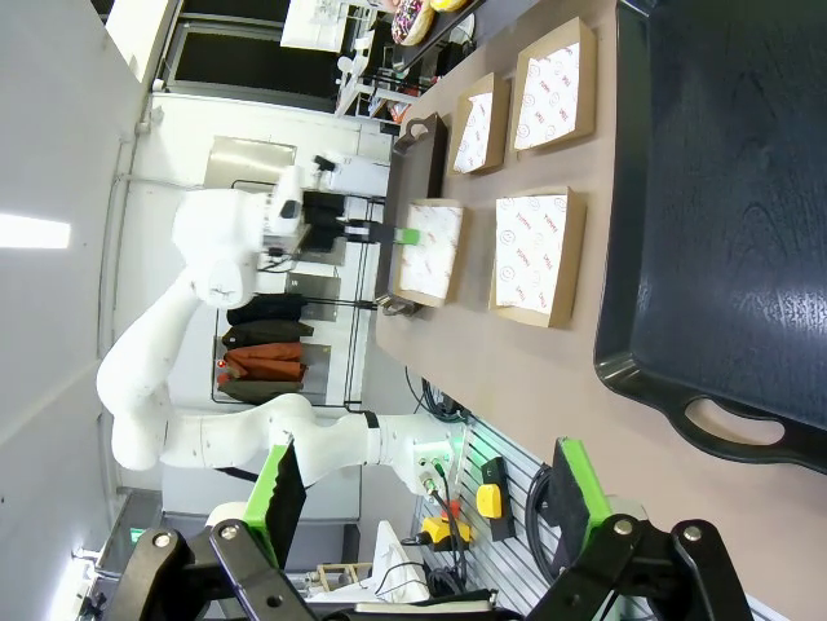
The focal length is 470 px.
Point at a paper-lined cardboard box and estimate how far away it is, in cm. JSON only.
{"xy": [561, 246], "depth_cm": 45.6}
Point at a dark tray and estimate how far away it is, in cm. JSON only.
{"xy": [713, 313], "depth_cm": 29.5}
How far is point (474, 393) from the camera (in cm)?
65.2
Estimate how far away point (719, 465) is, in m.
0.280
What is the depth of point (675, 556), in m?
0.081
